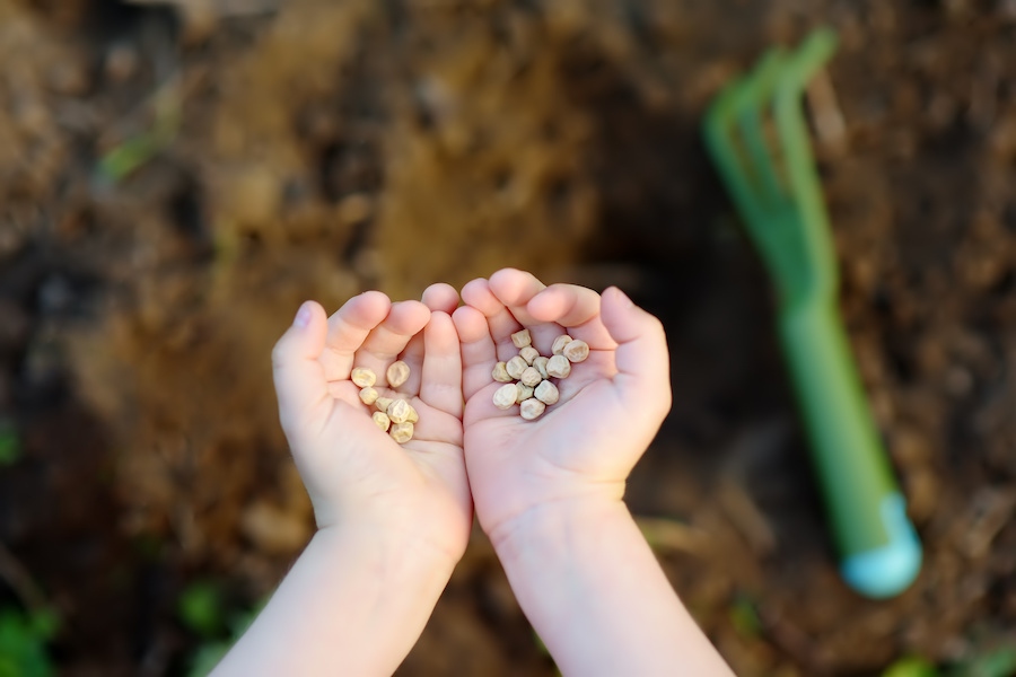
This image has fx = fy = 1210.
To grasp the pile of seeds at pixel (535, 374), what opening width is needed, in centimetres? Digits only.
3
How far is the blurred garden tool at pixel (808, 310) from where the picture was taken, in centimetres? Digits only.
56
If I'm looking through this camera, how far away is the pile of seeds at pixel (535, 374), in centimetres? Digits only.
37
